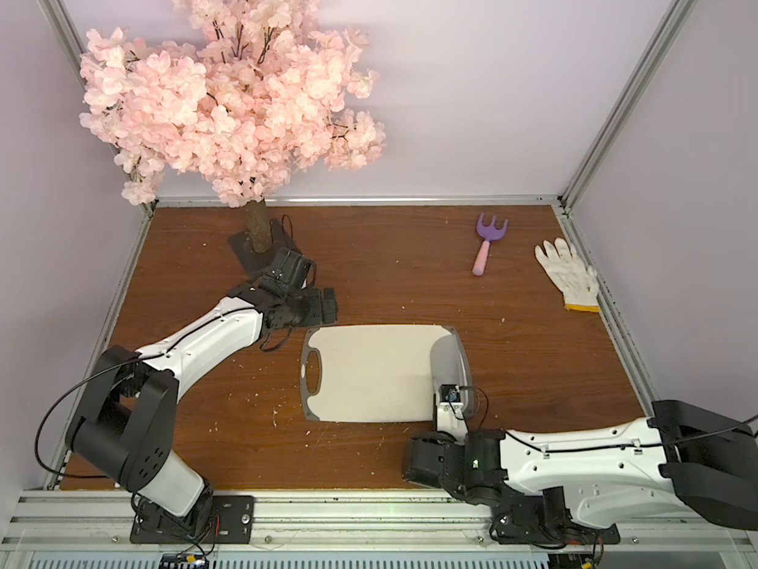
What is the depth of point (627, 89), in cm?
98.4
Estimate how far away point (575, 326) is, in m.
0.993
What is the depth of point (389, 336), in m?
0.981
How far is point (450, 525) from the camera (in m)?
0.756
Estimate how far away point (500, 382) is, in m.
0.909
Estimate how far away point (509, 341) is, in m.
0.970
